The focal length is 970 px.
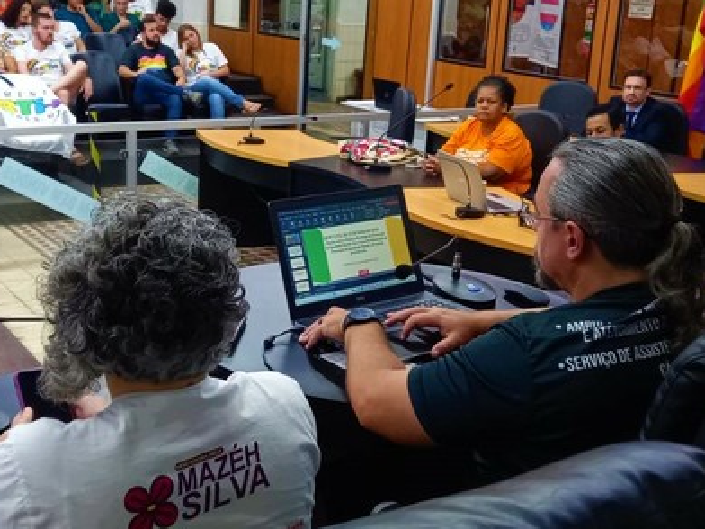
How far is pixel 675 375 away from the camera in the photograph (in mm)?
1182

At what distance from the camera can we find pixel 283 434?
123cm

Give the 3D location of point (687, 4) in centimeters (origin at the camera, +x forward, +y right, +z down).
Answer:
(666, 221, -173)

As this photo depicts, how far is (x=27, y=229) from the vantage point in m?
5.22

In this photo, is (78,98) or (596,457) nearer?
(596,457)

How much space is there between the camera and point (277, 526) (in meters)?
1.23

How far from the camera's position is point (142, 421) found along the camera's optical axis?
1117 mm

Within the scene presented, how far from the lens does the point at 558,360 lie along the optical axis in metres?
1.57

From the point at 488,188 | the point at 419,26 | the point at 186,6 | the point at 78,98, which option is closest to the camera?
the point at 488,188

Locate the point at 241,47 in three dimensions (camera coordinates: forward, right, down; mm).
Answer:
(10979, -1265, -2475)

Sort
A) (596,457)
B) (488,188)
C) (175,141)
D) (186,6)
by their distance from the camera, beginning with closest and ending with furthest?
(596,457) < (488,188) < (175,141) < (186,6)

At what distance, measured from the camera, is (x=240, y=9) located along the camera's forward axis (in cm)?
1098

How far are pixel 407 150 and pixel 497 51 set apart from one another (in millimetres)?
3291

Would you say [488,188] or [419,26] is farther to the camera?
[419,26]

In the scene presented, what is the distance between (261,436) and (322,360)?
0.83 meters

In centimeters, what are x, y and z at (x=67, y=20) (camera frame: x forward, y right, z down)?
(849, -256, -219)

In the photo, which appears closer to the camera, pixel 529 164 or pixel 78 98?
pixel 529 164

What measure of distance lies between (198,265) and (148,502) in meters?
0.28

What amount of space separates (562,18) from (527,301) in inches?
217

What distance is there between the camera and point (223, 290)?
1201 mm

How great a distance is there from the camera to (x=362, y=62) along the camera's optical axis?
9502mm

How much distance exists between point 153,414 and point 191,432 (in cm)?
5

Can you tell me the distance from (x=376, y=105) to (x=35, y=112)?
230cm
